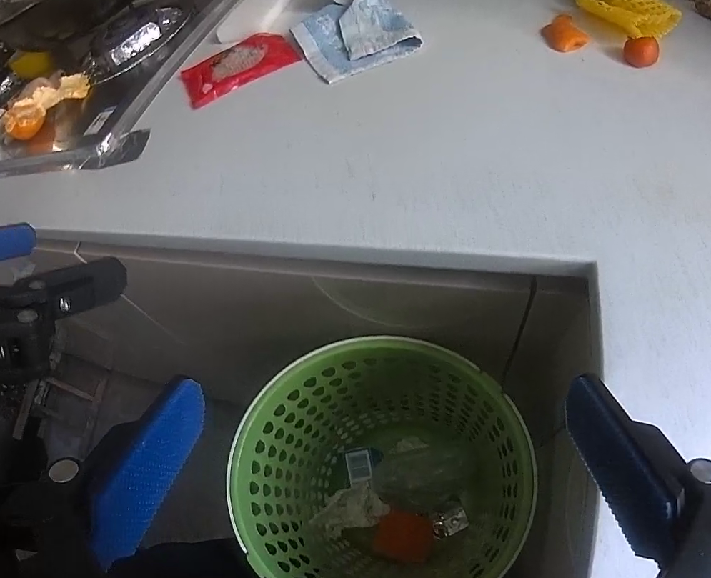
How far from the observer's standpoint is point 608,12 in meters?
0.316

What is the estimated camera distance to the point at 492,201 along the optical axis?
26.3cm

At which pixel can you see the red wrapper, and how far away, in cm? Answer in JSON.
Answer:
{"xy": [240, 65], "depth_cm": 40.1}

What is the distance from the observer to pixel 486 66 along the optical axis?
1.094 feet

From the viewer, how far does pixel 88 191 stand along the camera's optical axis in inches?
14.21

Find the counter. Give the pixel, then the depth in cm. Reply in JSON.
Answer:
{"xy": [456, 185], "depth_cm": 27.4}

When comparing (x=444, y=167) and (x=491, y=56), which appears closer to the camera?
(x=444, y=167)

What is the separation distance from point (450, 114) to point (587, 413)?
0.892 feet

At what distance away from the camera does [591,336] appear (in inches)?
8.49

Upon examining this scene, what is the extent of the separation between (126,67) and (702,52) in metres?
0.698

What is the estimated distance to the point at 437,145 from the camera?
296 mm

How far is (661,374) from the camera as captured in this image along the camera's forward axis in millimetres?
189

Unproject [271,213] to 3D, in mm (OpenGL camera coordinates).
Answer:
(-58, 51, -293)

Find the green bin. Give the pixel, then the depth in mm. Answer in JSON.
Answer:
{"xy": [517, 428], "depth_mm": 336}

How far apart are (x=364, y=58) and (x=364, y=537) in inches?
21.81

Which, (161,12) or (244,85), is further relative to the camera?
(161,12)

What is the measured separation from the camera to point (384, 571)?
0.451 metres

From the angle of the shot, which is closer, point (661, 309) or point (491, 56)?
point (661, 309)

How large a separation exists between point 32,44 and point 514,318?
0.676m

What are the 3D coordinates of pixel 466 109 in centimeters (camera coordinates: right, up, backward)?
(8.4, 13.6, -30.9)
